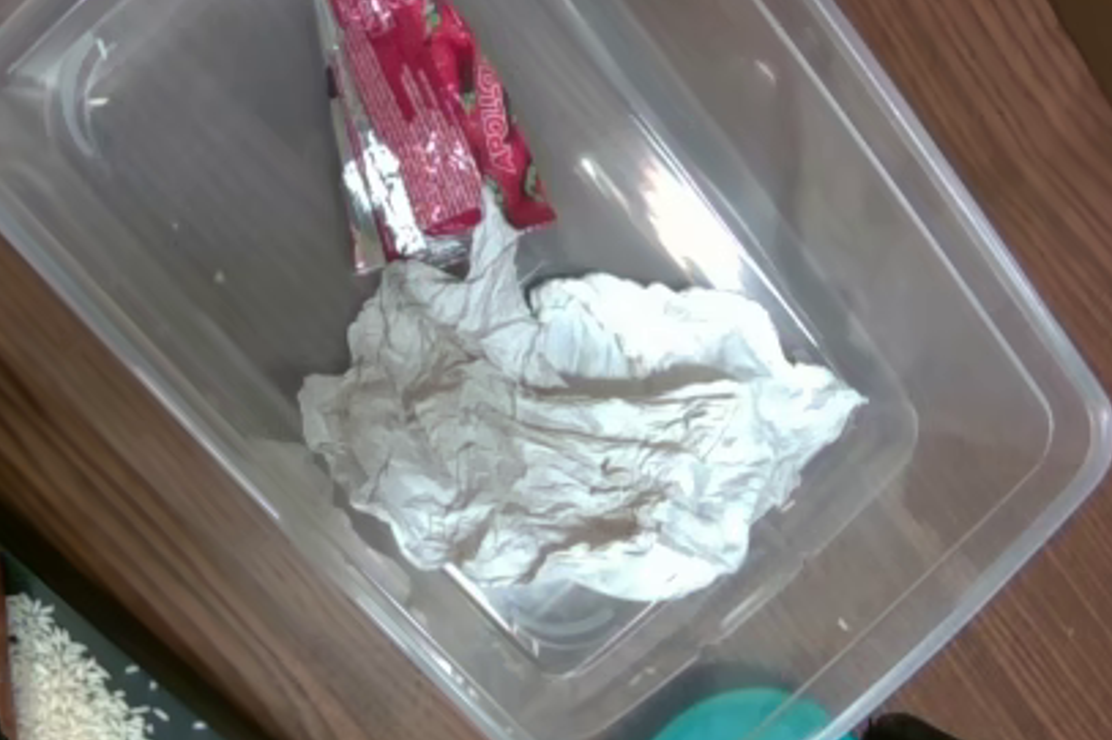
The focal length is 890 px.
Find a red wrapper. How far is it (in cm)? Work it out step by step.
Pixel: (427, 132)
Edges: (334, 111), (498, 81)
Span in pixels = sqrt((498 - 334)^2 + (111 - 81)^2) = 167 px
Real span ≈ 5.2 cm
Distance from the camera = focal length * real span / span in pixels = 890 * 5.2 / 167 = 27.7 cm
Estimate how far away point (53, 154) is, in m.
0.291
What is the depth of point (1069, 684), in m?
0.374
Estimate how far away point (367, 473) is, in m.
0.284
